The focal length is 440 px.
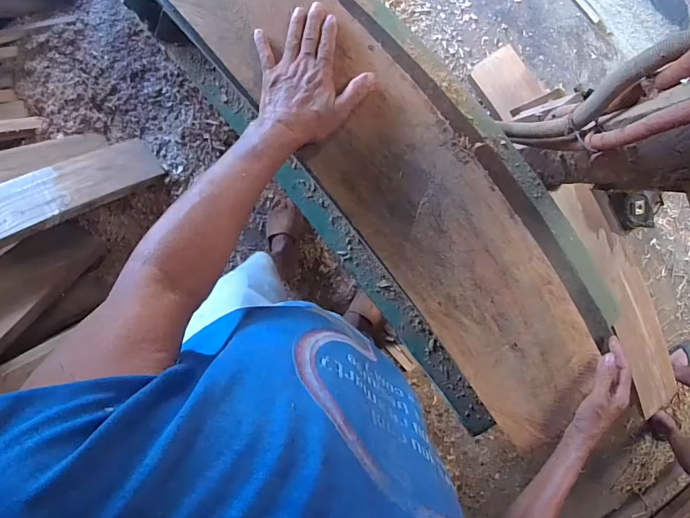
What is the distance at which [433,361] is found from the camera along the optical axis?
2.044ft

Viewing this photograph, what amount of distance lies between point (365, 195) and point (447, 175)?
9.7cm

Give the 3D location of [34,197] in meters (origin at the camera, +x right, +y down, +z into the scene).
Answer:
(-0.807, -0.146, 0.921)

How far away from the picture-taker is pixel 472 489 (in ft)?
4.879

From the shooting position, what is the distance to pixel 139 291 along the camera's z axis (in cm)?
29.3

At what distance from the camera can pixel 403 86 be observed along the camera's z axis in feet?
1.551

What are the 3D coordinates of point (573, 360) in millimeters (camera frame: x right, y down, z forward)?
(298, 135, 496)

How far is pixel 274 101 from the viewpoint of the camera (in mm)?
455

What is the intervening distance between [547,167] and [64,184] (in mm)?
1166

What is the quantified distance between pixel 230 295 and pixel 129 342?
461 millimetres

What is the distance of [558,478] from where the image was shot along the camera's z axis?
45.2 centimetres

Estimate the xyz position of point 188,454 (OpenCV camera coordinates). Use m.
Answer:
(-0.066, 0.090, 0.173)

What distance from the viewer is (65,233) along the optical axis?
1.140 m

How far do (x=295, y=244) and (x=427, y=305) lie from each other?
0.824 m

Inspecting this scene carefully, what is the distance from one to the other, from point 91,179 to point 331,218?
85.1 centimetres

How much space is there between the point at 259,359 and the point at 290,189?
0.373 metres

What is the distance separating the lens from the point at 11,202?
0.861 metres

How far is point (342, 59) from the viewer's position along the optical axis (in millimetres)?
476
